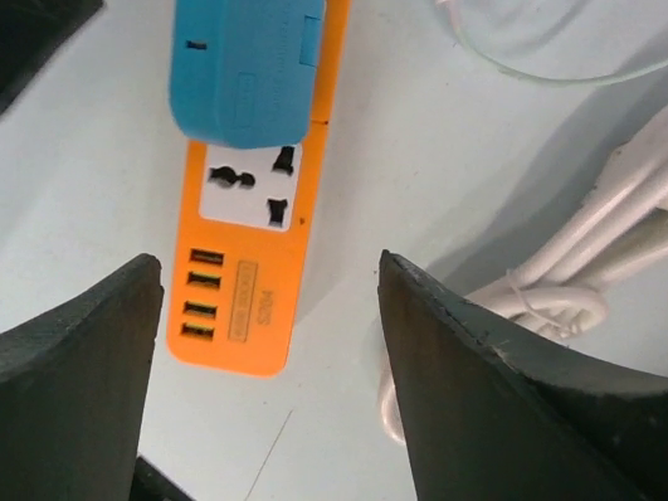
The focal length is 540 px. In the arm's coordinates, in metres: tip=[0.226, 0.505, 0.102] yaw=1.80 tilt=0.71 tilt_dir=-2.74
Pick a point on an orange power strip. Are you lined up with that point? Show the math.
Orange power strip: at (249, 193)
Where the gripper would land if lowered straight down: (289, 222)
Error right in the image ≈ -0.014 m
Error up in the image ≈ 0.010 m
Image right, in the arm's axes = (cos(yaw), sin(yaw)) = (cos(1.80), sin(1.80)) = (-0.227, 0.974)
Image up, in the arm's axes = (-sin(yaw), cos(yaw)) = (-0.974, -0.227)
Move = error right · image right + error up · image up = -0.014 · (-0.227, 0.974) + 0.010 · (-0.974, -0.227) = (-0.007, -0.016) m
Target = tip + move = (0.226, 0.505) + (-0.007, -0.016) = (0.219, 0.489) m
Distance to move = √((-0.007)² + (-0.016)²) = 0.017 m
Lined up (within 0.02 m)? 0.017 < 0.02, so yes
